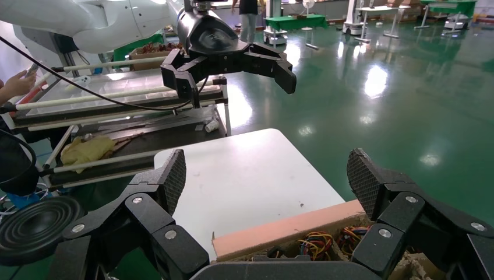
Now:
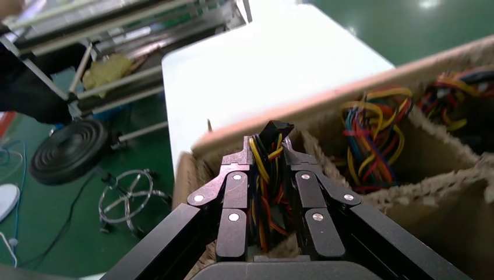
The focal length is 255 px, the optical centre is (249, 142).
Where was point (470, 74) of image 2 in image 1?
[358, 230]
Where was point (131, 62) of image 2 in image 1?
[115, 143]
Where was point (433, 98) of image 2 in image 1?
[343, 238]
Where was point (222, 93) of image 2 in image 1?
[206, 194]
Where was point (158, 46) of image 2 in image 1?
[142, 133]
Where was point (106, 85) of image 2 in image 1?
[86, 163]
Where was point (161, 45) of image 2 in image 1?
[145, 132]
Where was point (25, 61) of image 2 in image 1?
[17, 135]
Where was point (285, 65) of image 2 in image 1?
[256, 177]
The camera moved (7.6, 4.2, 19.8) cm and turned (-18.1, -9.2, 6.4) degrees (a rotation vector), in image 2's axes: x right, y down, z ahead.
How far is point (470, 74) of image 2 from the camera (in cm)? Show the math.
Same point in image 1: (358, 230)
Lens distortion: small
With the camera's turn undone = (358, 230) rotated by (18.1, 9.2, -6.4) degrees = (409, 135)
Shift in x = 409 − 470 = -61 px
Pixels from centre = 409 − 249 = 160 px
Depth = (focal length × move right − pixels from centre × move ahead) / shift = (255 × 7.6 − 160 × 19.8) / (-61) = (1938 − 3168) / (-61) = -1230 / (-61) = 20.2 cm
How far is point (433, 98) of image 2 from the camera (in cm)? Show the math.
Same point in image 1: (343, 238)
Lens distortion: small
With the camera's turn undone = (343, 238) rotated by (18.1, 9.2, -6.4) degrees = (392, 144)
Shift in y = 144 − 98 = 46 px
Pixels from centre = 144 − 142 = 2 px
Depth = (focal length × move down − pixels from centre × move ahead) / shift = (255 × 4.2 − 2 × 19.8) / 46 = (1071 − 39.6) / 46 = 1031.4 / 46 = 22.4 cm
